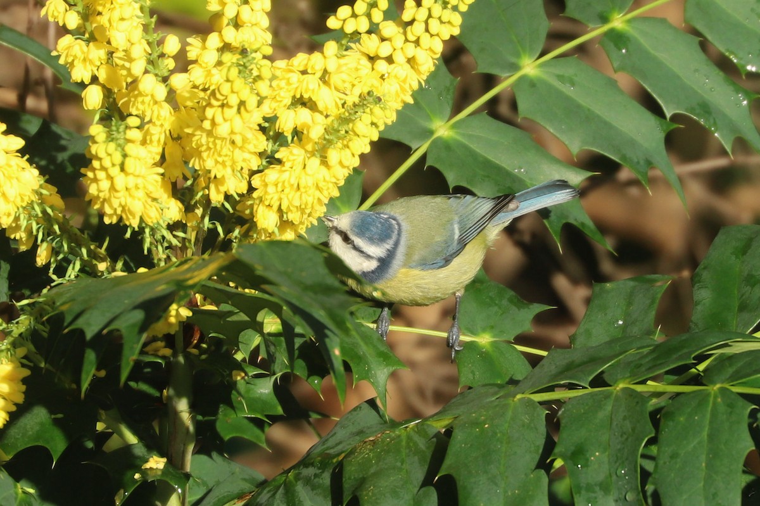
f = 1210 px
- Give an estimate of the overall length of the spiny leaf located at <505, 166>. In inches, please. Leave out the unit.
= 3.3
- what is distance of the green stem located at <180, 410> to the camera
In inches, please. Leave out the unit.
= 18.5
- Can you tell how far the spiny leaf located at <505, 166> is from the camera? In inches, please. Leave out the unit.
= 21.2
